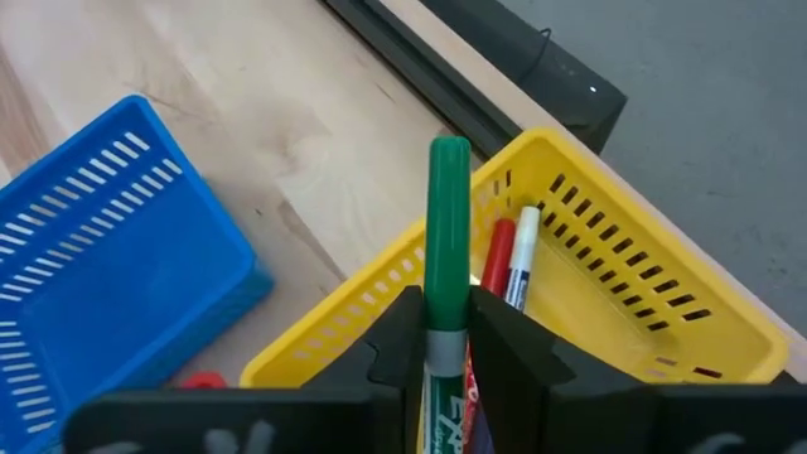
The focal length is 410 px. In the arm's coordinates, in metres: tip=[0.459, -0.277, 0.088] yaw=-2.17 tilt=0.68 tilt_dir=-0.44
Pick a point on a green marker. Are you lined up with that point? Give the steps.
Green marker: at (449, 227)
Going straight down, the gripper lands at: (444, 298)
Error right in the picture ≈ 0.002 m
Error up in the picture ≈ 0.015 m
Picture right, in the arm's axes = (cos(yaw), sin(yaw)) = (cos(-2.17), sin(-2.17)) = (-0.564, -0.826)
Picture up, in the arm's axes = (-sin(yaw), cos(yaw)) = (0.826, -0.564)
Move = error right × picture right + error up × picture up = 0.002 × (-0.564, -0.826) + 0.015 × (0.826, -0.564) = (0.011, -0.010) m
New position = tip + move = (0.459, -0.277) + (0.011, -0.010) = (0.470, -0.287) m
Distance to move = √(0.011² + (-0.010)²) = 0.015 m
Lined up (within 0.02 m)? 0.015 < 0.02, so yes
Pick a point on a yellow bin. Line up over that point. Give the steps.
Yellow bin: at (605, 290)
Going straight down, the gripper lands at: (444, 298)
Error right in the picture ≈ 0.071 m
Error up in the picture ≈ 0.015 m
Picture right, in the arm's axes = (cos(yaw), sin(yaw)) = (cos(-2.17), sin(-2.17)) = (-0.564, -0.826)
Picture up, in the arm's axes = (-sin(yaw), cos(yaw)) = (0.826, -0.564)
Move = error right × picture right + error up × picture up = 0.071 × (-0.564, -0.826) + 0.015 × (0.826, -0.564) = (-0.028, -0.067) m
New position = tip + move = (0.459, -0.277) + (-0.028, -0.067) = (0.431, -0.344) m
Distance to move = √((-0.028)² + (-0.067)²) = 0.073 m
Already lined up (within 0.02 m)? 0.073 ≥ 0.02, so no
